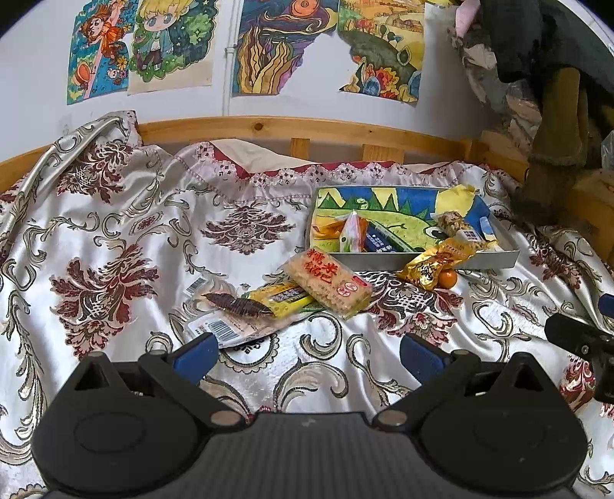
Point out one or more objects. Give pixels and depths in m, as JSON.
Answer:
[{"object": "small orange", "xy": [447, 279], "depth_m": 0.346}, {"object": "grey tray", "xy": [480, 261], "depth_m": 0.381}, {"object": "gold packet", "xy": [438, 259], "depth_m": 0.355}, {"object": "rice-cracker pack", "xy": [328, 282], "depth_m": 0.328}, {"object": "wooden bed rail", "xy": [307, 133], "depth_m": 0.650}, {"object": "yellow bar", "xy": [280, 299], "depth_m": 0.319}]

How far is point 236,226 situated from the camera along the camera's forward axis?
51.2cm

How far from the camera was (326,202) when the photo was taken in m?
0.588

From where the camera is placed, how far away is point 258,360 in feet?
0.781

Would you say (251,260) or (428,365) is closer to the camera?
(428,365)

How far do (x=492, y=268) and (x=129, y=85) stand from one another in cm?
96.7

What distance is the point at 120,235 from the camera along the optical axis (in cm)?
39.8

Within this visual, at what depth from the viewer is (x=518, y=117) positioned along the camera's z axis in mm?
457

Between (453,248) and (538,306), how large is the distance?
6.94 inches

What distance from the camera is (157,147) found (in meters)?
0.499

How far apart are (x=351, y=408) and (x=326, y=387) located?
0.029 metres

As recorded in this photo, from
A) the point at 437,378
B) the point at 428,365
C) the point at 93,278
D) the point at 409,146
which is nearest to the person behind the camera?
the point at 437,378

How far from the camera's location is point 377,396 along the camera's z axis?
223mm

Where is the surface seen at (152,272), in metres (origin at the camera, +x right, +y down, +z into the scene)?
(-0.183, 0.007, 0.295)

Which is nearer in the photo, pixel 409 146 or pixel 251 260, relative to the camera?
pixel 251 260

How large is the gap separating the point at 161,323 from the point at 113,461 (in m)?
0.223

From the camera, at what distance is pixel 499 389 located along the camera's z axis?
61mm

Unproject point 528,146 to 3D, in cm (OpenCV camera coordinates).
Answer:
(51.5, -28.3, 47.7)
